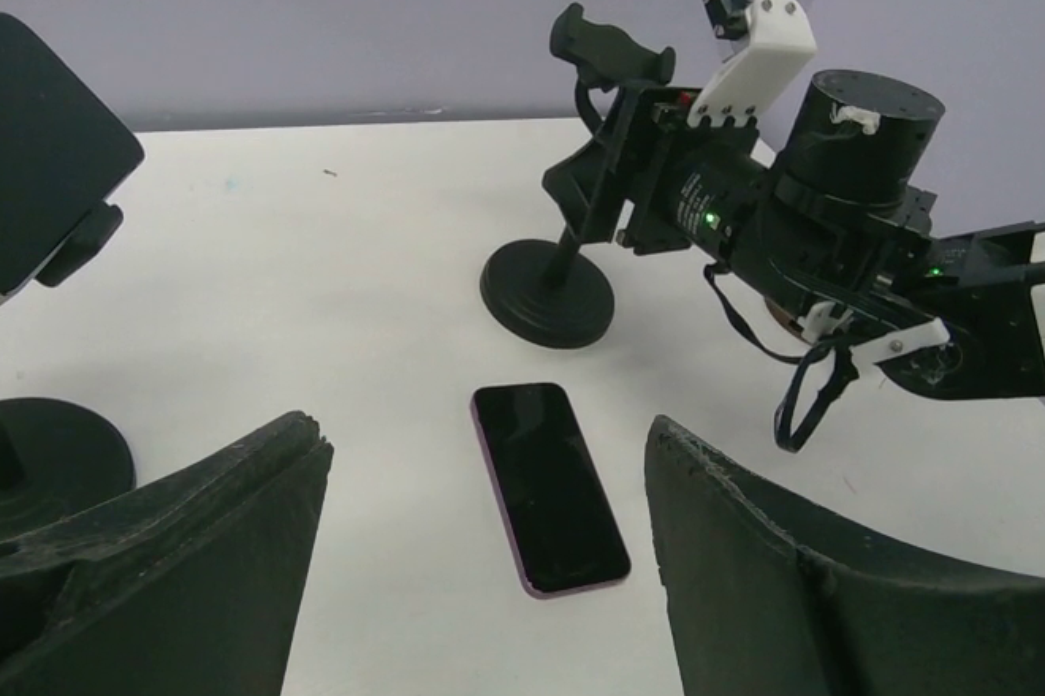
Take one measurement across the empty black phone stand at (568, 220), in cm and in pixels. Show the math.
True span ≈ 22.5 cm
Edge pixels: (533, 343), (624, 32)
Span in pixels = √((624 − 533)² + (343 − 32)²) = 324 px
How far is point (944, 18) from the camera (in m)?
0.708
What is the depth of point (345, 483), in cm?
41.0
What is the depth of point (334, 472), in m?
0.414
